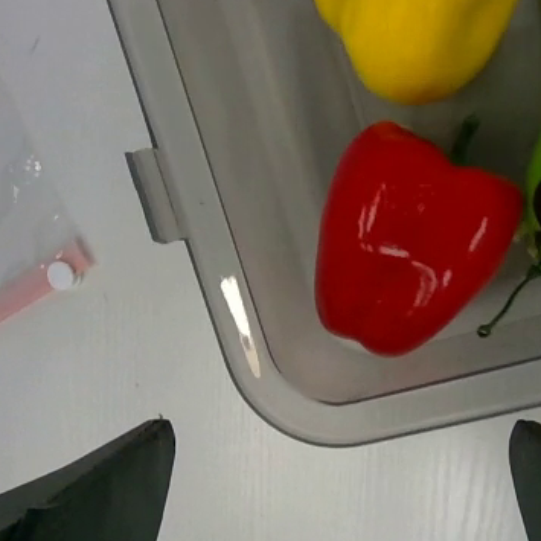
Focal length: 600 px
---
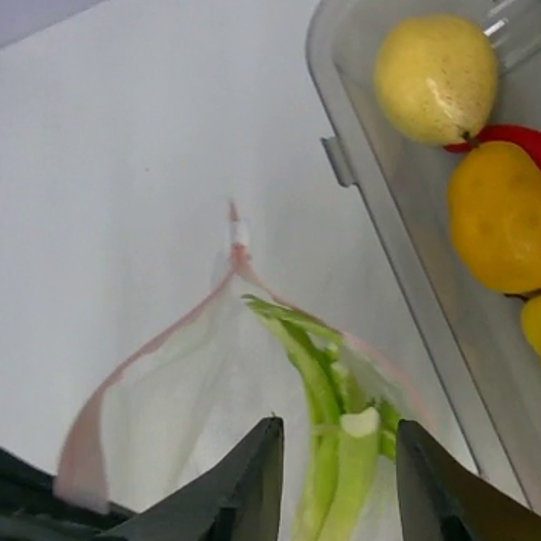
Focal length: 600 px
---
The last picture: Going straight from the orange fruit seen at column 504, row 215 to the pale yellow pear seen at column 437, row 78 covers 9.0 cm.
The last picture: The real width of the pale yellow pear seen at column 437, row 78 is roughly 7.4 cm.
